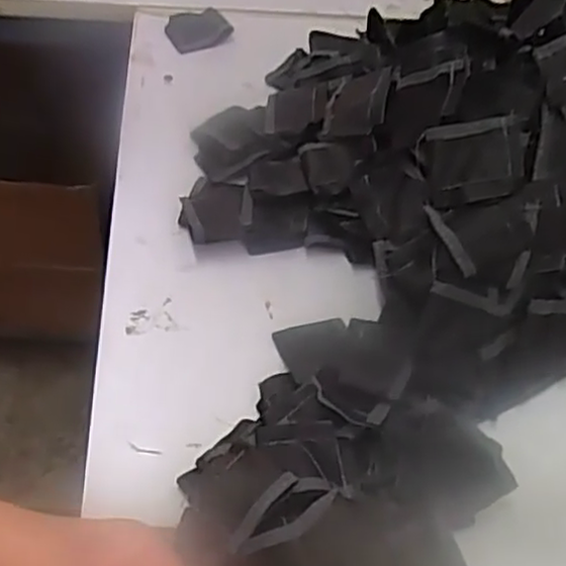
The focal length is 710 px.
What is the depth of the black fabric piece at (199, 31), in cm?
64.3
